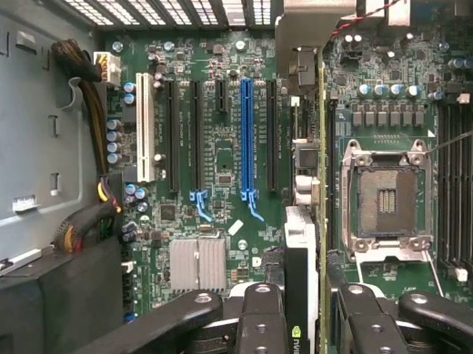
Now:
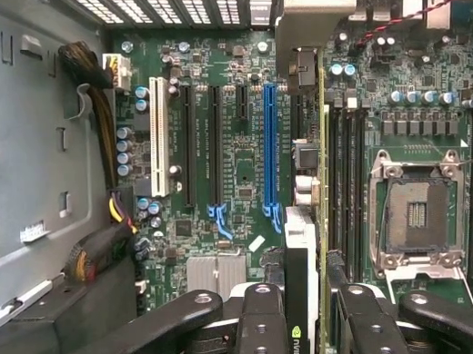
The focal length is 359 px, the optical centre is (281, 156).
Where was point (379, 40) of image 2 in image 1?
[347, 37]
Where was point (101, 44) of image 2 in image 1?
[94, 44]
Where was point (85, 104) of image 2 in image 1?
[75, 96]
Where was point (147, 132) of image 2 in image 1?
[134, 124]
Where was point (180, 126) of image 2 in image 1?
[165, 118]
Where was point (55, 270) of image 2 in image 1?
[45, 241]
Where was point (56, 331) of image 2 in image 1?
[41, 287]
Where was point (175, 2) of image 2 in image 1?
[155, 4]
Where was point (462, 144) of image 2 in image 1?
[429, 134]
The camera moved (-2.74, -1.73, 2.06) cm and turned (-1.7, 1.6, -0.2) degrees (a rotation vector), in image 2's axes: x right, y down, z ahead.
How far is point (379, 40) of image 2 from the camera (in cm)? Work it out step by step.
In image 1: (347, 37)
Lens distortion: small
With the camera's turn undone = (347, 37) rotated by (1.7, -1.6, 0.2) degrees = (338, 26)
Disparity in x = 338 - 379 = -41 px
Pixels from centre = 338 - 281 = 57 px
Depth = (focal length * move right - pixels from centre * move ahead) / disparity = (359 * (-2.74) - 57 * 2.06) / (-41) = (-983.66 - 117.42) / (-41) = -1101.08 / (-41) = 26.9 cm
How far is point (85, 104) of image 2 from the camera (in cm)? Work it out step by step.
In image 1: (75, 96)
Lens distortion: small
With the camera's turn undone = (75, 96) rotated by (1.7, -1.6, 0.2) degrees = (60, 83)
Disparity in x = 60 - 85 = -25 px
Pixels from centre = 60 - 281 = -221 px
Depth = (focal length * move right - pixels from centre * move ahead) / disparity = (359 * (-2.74) - (-221) * 2.06) / (-25) = (-983.66 - (-455.26)) / (-25) = -528.4 / (-25) = 21.1 cm
